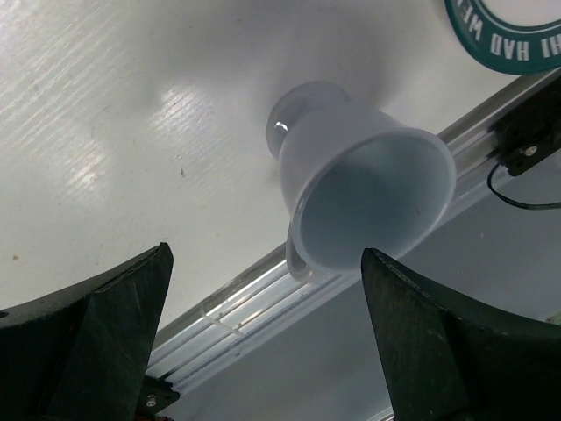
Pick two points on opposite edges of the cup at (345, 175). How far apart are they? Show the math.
Real span ≈ 8.2 cm
Opposite edges: (282, 186), (452, 158)
Apparent span = √((452 - 282)² + (186 - 158)²) = 172 px
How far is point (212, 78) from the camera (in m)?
0.20
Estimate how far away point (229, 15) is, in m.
0.18
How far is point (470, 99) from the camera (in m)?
0.26
